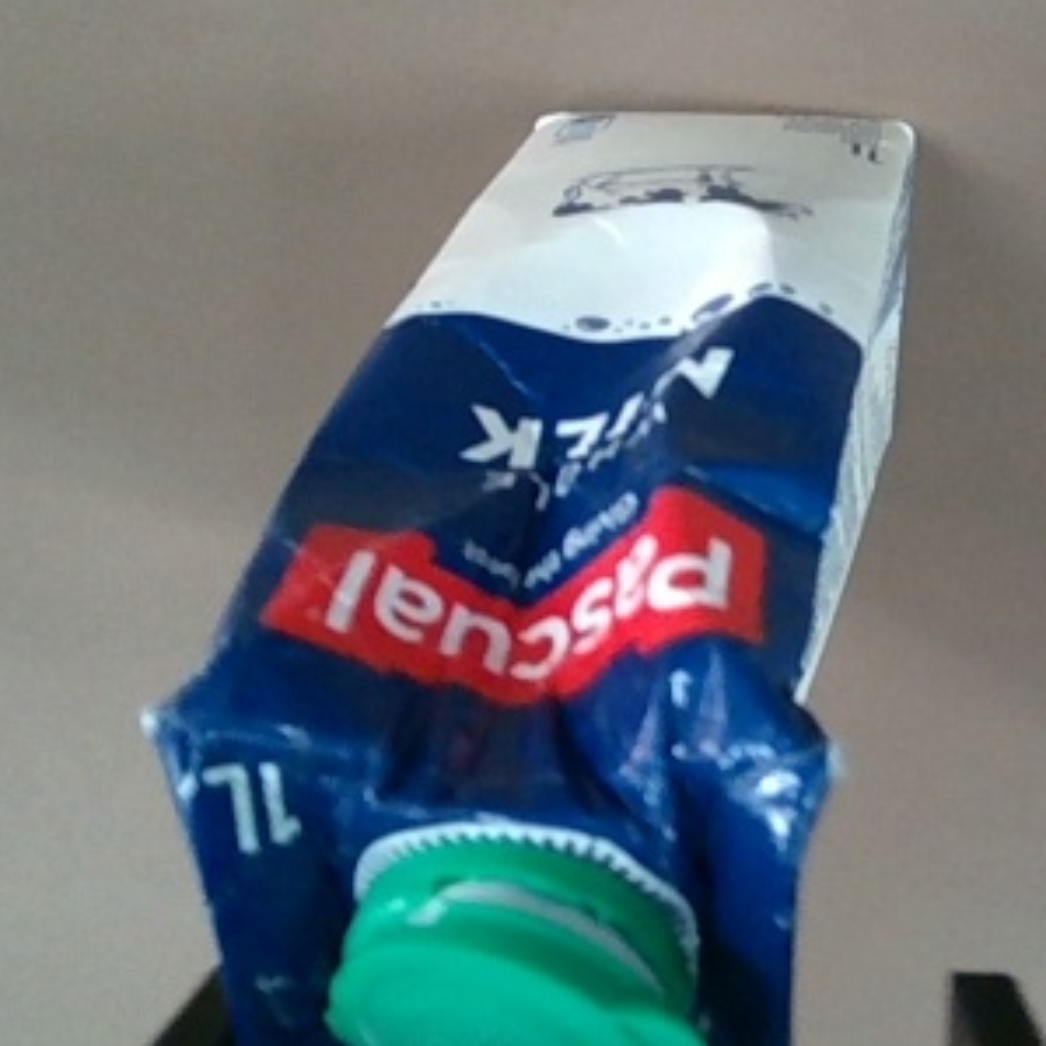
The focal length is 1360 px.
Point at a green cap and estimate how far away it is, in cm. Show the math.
Location: (516, 981)
Edges: (343, 948), (697, 1029)
Apparent span = sqrt((697 - 343)**2 + (1029 - 948)**2) = 363 px
Actual span ~ 3.0 cm
Depth = focal length * actual span / apparent span = 1360 * 3.0 / 363 = 11.2 cm
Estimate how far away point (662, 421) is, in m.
0.14
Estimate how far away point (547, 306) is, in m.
0.18
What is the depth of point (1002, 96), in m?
0.25
